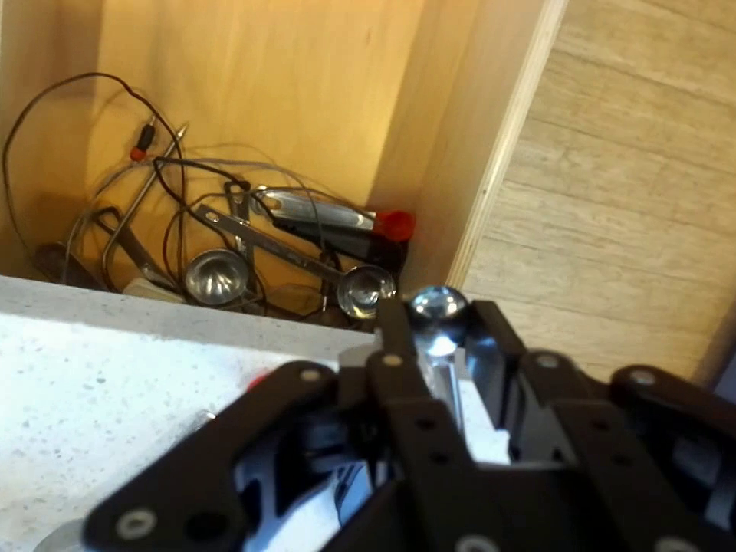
the point at (194, 289) → the measuring spoon at (217, 276) length: 0.018 metres.
the measuring spoon at (217, 276) depth (from camera): 0.391 metres.
nearer of the point at (347, 368) and the point at (648, 251): The point at (347, 368).
farther object (the point at (194, 289) | the point at (520, 175)): The point at (520, 175).
distance between the point at (123, 444) and the point at (520, 175): 1.268 metres.
